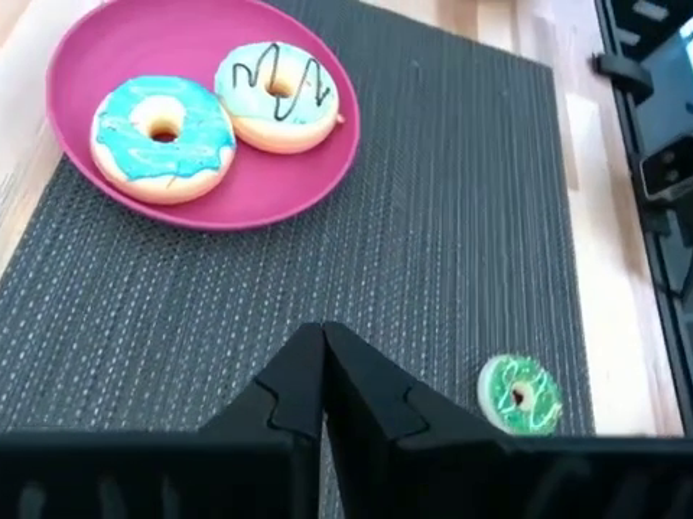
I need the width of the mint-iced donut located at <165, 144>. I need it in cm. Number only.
8.0
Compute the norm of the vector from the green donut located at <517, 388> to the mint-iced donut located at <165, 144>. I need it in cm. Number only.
24.8
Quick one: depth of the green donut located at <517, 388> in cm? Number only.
27.3
